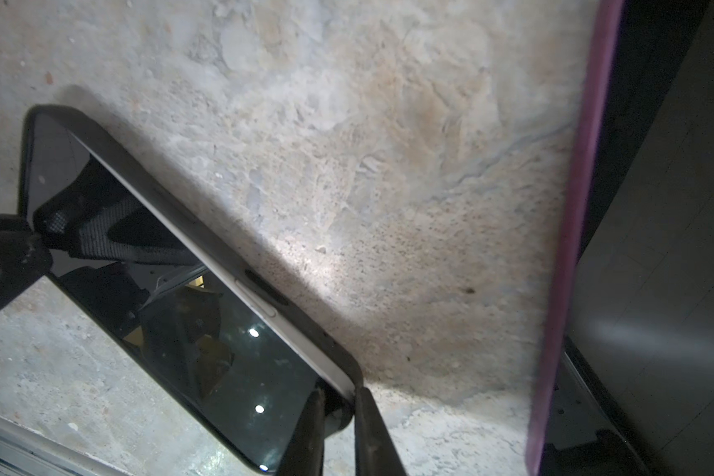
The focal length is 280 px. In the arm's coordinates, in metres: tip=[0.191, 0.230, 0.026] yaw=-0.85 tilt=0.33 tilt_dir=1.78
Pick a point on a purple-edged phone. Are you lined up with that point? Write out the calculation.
Purple-edged phone: pixel (661, 279)
Spot straight below the gripper: (332, 401)
Offset right in the picture ≈ 0.078 m
Offset up in the picture ≈ 0.050 m
Picture right, in the arm's axes = (cos(yaw), sin(yaw)) = (cos(-0.85), sin(-0.85)) = (0.660, -0.751)
Picture up, in the arm's axes = (-sin(yaw), cos(yaw)) = (0.751, 0.660)
Move = offset right × picture right + offset up × picture up = 0.078 × (0.660, -0.751) + 0.050 × (0.751, 0.660) = (0.089, -0.026) m
New position = tip + move = (0.191, 0.230) + (0.089, -0.026) = (0.280, 0.204) m
Length of the move = √(0.089² + (-0.026)²) = 0.093 m
Lined up (within 0.02 m)? 0.093 ≥ 0.02, so no
